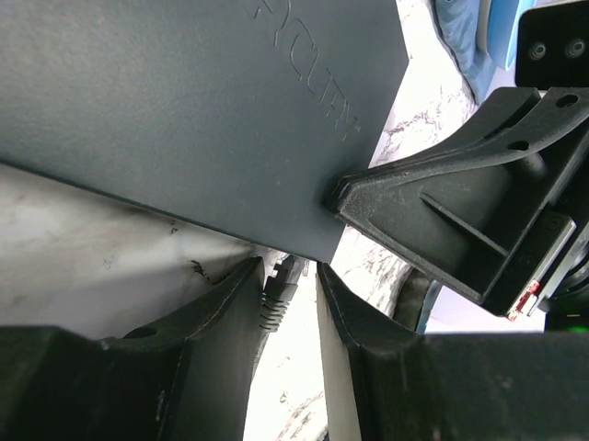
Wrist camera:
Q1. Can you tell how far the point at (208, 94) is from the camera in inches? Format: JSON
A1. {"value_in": 2.7}

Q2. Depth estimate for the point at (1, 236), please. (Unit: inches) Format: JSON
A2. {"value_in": 2.7}

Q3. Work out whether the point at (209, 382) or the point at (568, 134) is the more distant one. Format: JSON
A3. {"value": "point at (568, 134)"}

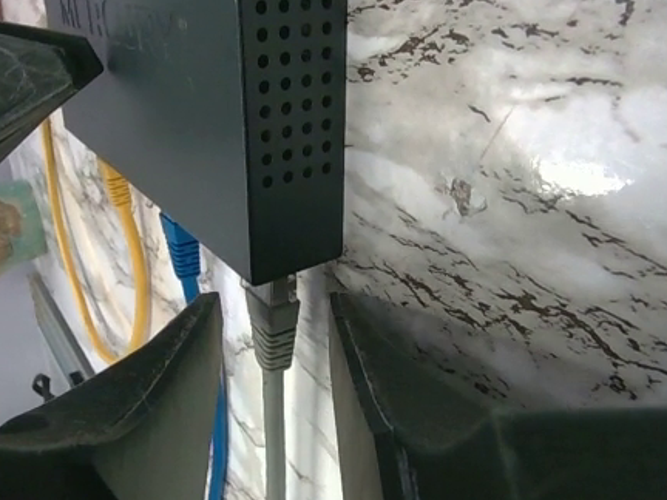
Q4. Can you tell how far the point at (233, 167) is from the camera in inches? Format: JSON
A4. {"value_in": 5.0}

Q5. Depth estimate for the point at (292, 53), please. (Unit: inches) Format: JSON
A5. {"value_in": 4.6}

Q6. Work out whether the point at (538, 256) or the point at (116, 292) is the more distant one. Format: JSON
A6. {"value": "point at (116, 292)"}

